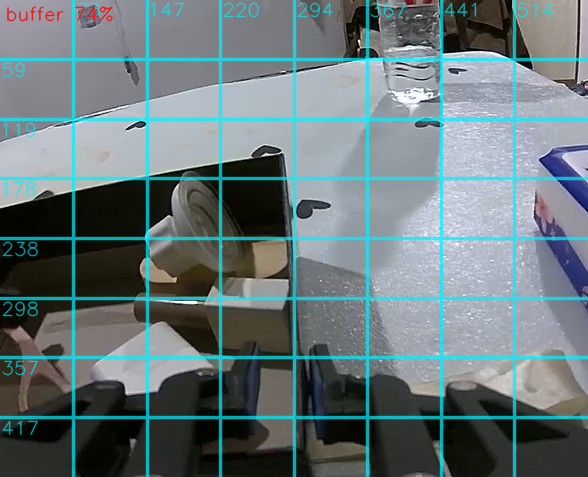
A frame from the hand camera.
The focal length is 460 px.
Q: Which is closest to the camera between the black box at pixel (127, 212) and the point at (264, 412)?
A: The point at (264, 412).
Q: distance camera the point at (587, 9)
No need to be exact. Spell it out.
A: One hundred thirty-nine centimetres.
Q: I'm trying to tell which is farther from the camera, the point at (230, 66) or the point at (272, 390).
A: The point at (230, 66).
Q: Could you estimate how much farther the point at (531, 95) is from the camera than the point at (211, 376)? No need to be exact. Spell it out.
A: Thirty-seven centimetres.
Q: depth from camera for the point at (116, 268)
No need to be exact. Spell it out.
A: Twenty-eight centimetres.
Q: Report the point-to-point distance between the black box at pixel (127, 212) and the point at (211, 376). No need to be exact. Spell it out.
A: Nineteen centimetres.
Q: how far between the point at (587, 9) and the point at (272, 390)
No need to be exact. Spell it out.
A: One hundred ninety-three centimetres.
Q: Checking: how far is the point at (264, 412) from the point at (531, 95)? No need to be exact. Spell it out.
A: Forty-six centimetres.
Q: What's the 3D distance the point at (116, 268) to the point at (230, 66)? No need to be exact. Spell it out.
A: One hundred one centimetres.
